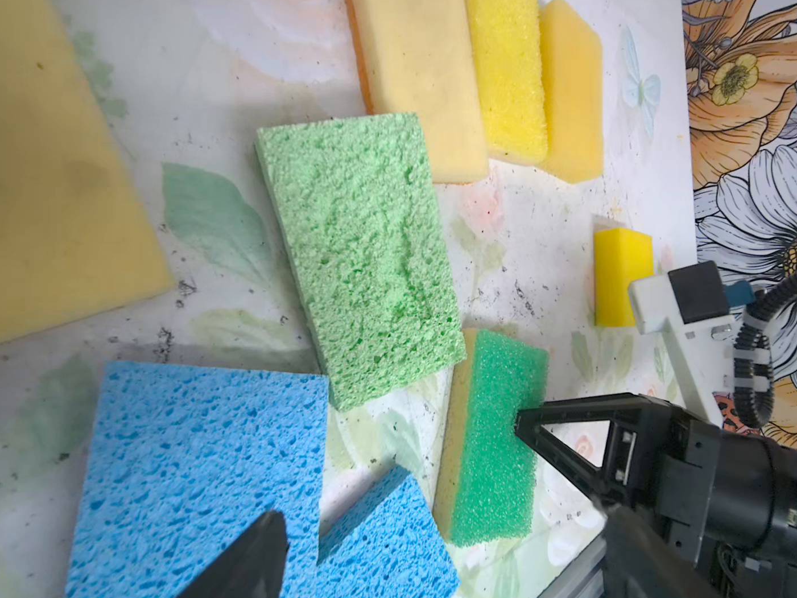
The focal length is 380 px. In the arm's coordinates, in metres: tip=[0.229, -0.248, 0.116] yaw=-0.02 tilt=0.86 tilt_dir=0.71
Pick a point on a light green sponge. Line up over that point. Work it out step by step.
Light green sponge: at (366, 252)
Going straight down, the gripper lands at: (309, 460)
Error right in the picture ≈ 0.021 m
Error up in the picture ≈ 0.082 m
Picture right, in the arm's axes = (cos(yaw), sin(yaw)) = (cos(-0.02), sin(-0.02)) = (1.000, -0.020)
Picture up, in the arm's axes = (-sin(yaw), cos(yaw)) = (0.020, 1.000)
Move = error right × picture right + error up × picture up = 0.021 × (1.000, -0.020) + 0.082 × (0.020, 1.000) = (0.023, 0.082) m
New position = tip + move = (0.229, -0.248) + (0.023, 0.082) = (0.252, -0.166) m
Distance to move = √(0.023² + 0.082²) = 0.085 m
Lined up to begin with (within 0.02 m)? 0.085 ≥ 0.02, so no
